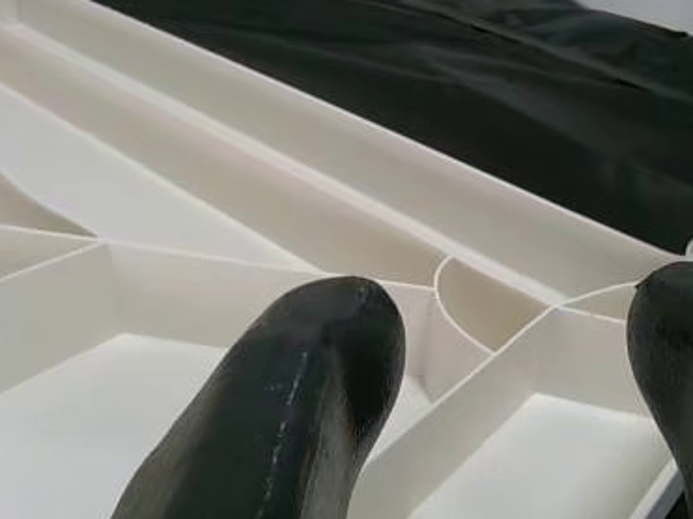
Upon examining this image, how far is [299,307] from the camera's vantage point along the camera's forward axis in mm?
85

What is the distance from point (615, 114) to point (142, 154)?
252 mm

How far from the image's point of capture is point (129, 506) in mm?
63

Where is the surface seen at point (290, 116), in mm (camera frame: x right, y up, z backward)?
(-22, 56, -303)

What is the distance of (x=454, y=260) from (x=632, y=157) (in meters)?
0.178

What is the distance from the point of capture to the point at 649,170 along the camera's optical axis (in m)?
0.347

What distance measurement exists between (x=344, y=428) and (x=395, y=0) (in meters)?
0.520

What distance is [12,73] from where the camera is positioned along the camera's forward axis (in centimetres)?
35.7

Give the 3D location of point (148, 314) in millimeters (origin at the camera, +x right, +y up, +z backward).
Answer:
(-54, -15, -216)

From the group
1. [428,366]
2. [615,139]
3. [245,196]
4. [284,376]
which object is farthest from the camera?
[615,139]

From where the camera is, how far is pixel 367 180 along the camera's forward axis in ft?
0.918

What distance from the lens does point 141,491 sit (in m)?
0.063

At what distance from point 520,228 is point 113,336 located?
12.4cm

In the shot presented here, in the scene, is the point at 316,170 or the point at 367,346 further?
the point at 316,170

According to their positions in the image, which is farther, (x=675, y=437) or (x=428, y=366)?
(x=428, y=366)

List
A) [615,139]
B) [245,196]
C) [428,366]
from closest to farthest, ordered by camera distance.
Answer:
[428,366] < [245,196] < [615,139]

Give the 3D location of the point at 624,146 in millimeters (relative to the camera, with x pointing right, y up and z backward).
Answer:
(139, 57, -368)

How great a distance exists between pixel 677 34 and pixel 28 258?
48.7 cm

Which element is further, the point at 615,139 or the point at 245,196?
the point at 615,139

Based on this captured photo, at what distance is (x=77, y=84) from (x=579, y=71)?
0.291 m

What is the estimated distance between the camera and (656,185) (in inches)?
13.15

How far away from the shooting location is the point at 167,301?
0.217 m

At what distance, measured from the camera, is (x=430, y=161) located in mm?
259
